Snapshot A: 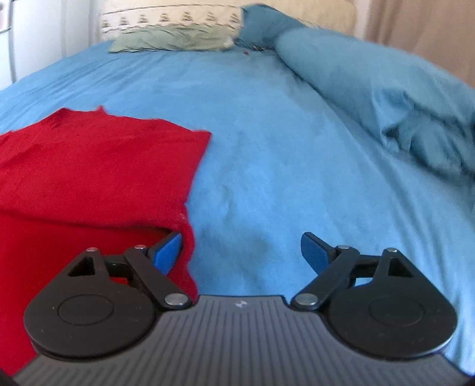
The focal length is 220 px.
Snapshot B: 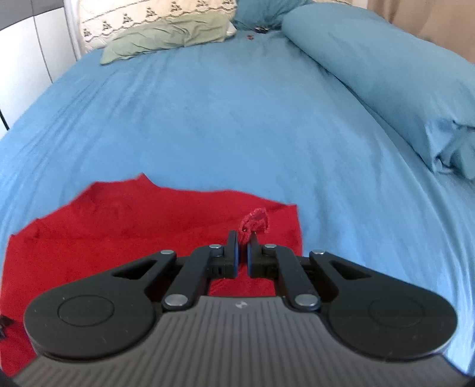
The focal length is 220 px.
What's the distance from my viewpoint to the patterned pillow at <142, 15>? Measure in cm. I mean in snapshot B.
Around 76.7 cm.
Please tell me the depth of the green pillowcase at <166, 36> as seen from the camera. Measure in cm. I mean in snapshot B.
Approximately 67.4 cm.
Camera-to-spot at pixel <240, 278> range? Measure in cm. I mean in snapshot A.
Depth: 13.4 cm.
